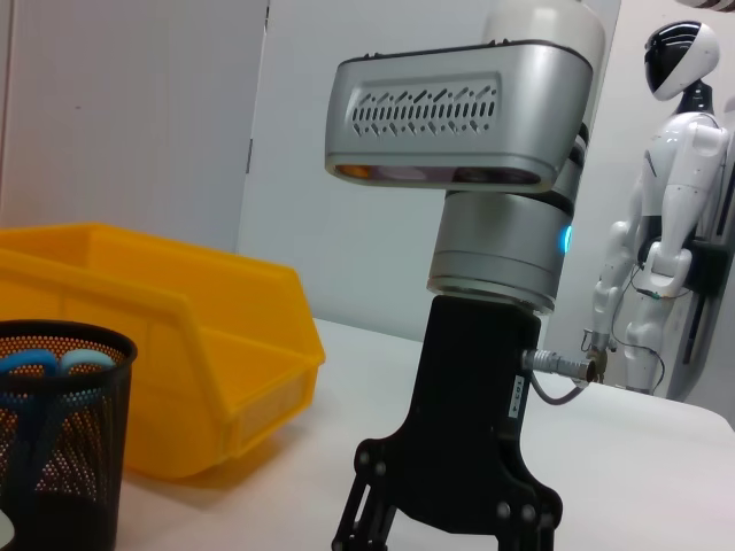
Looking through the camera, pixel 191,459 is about 40.9 centimetres away.
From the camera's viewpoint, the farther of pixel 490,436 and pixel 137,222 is pixel 137,222.
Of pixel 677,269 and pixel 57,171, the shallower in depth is pixel 57,171.
